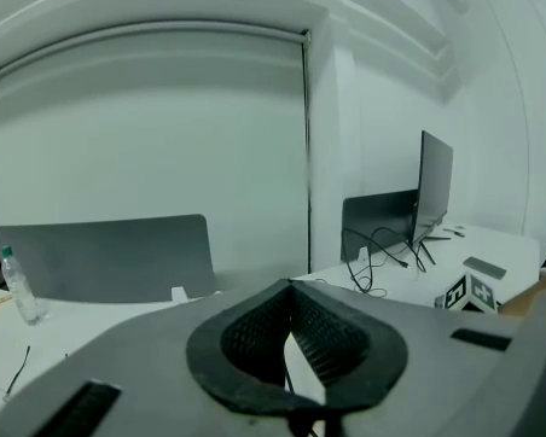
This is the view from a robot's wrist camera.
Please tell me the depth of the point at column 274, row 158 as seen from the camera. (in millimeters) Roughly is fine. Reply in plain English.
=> Maybe 745 millimetres.
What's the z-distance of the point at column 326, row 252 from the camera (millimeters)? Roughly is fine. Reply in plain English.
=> That's 768 millimetres.
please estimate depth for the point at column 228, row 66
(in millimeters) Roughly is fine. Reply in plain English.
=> It's 594 millimetres away.
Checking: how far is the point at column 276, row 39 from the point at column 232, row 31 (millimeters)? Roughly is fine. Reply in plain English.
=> I get 204 millimetres.
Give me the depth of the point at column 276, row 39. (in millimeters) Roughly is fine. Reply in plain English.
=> The point at column 276, row 39 sits about 601 millimetres away.
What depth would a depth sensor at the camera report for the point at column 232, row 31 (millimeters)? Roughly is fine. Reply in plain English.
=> The camera is 545 millimetres from the point at column 232, row 31.
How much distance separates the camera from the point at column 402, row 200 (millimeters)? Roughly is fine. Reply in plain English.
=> Roughly 669 millimetres from the viewpoint.
